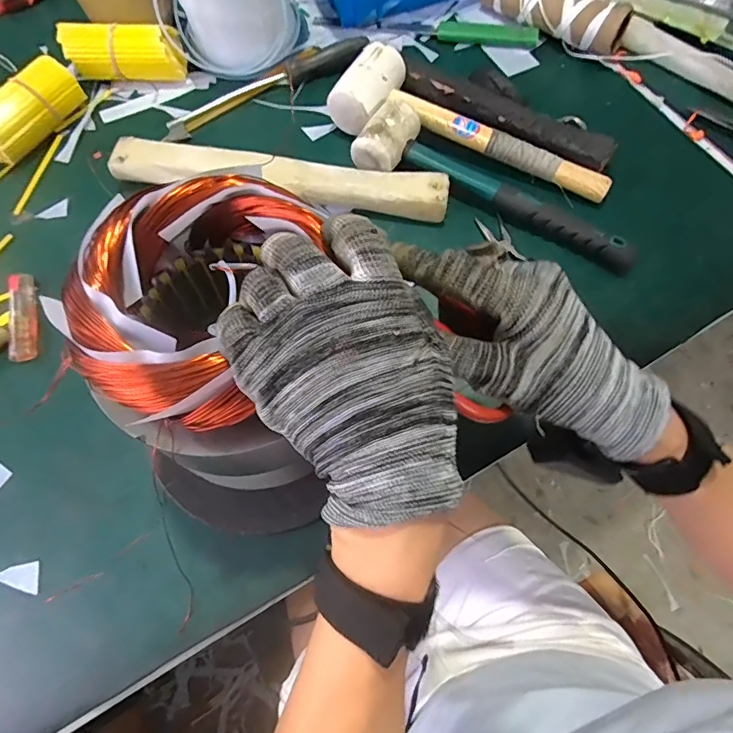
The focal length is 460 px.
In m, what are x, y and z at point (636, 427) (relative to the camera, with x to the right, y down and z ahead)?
(0.141, 0.032, 0.241)

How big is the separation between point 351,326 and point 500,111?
0.421 m

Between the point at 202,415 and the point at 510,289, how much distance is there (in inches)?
6.30

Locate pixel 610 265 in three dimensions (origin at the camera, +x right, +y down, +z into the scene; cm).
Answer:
(23.1, -9.6, 43.9)

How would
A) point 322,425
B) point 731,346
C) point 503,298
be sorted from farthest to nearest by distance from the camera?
1. point 731,346
2. point 503,298
3. point 322,425

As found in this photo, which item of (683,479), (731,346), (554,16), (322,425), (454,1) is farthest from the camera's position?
(731,346)

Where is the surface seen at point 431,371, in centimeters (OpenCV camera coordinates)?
(2.8, 0.2, 19.8)

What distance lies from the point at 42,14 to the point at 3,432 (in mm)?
593

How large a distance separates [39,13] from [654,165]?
0.799 metres

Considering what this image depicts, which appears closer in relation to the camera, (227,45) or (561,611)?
(561,611)

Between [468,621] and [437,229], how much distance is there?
0.399 metres

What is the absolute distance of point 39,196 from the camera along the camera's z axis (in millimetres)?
482

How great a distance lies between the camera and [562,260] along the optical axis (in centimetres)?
45.0

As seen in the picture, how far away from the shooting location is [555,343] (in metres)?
0.229

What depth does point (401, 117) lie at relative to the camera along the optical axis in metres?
0.454

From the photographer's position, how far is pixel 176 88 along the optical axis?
534 mm

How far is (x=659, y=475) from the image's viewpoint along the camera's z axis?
0.262 meters

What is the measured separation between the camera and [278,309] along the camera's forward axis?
186 millimetres

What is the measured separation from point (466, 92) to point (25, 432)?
0.541m

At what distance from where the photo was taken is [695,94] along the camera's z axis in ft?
1.668

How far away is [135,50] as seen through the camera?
0.507 metres

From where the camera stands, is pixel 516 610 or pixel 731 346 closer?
pixel 516 610

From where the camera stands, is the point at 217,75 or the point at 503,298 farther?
the point at 217,75
